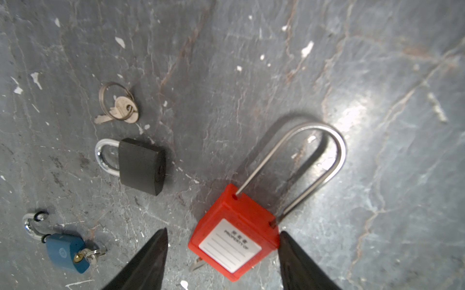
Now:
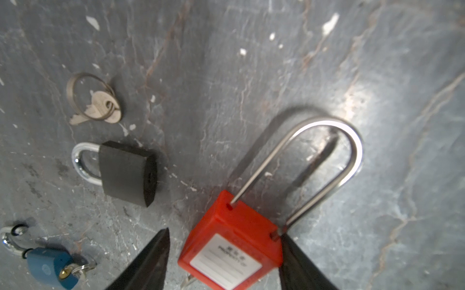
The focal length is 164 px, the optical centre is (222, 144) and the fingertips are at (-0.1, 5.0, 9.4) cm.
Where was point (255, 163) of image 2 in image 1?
[249, 160]
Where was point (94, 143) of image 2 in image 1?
[114, 139]
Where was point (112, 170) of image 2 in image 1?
[129, 162]
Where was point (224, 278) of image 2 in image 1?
[228, 260]
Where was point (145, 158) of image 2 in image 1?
[157, 153]
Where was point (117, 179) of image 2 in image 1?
[132, 171]
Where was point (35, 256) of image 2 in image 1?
[53, 241]
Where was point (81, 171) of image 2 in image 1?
[102, 163]
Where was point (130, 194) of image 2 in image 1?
[143, 184]
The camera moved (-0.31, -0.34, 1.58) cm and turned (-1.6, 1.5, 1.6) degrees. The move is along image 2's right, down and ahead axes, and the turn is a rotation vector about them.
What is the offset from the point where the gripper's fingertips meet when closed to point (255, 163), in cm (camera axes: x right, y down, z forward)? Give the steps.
Match in image 1: (249, 160)
Lens distortion: small
With the camera's turn undone = (249, 160) rotated by (1.6, -1.5, -1.6) degrees = (245, 155)
Disparity in x = 245 - 255 = -10 px
Pixels from centre = 245 - 222 = 23 px
Depth = (focal length · move right - pixels from centre · move ahead) / disparity = (164 · (-0.31) - 23 · 1.58) / (-10) = (-50.84 - 36.34) / (-10) = -87.18 / (-10) = 8.7 cm
Right of the camera = (x - centre x) · depth / focal length = (255 - 222) · 8.7 / 164 = 1.8 cm
Down from the camera = (y - centre y) · depth / focal length = (163 - 144) · 8.7 / 164 = 1.0 cm
From the fingertips = (right, down, depth) - fingertips = (1.8, 1.0, 8.7) - (-0.1, 5.0, 9.4) = (1.9, -4.0, -0.7) cm
If I closed now, would that point be between the fingertips? no
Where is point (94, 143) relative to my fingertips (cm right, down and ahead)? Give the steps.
Match in image 1: (114, 139)
Lens distortion: small, but non-square pixels can throw off triangulation
Depth ≈ 9.2 cm
Right of the camera = (x - centre x) · depth / focal length = (94 - 222) · 9.2 / 164 = -7.2 cm
Down from the camera = (y - centre y) · depth / focal length = (143 - 144) · 9.2 / 164 = -0.1 cm
From the fingertips = (right, down, depth) - fingertips = (-7.2, -0.1, 9.2) - (-0.1, 5.0, 9.4) = (-7.1, -5.1, -0.2) cm
If I closed now, would that point be between the fingertips? no
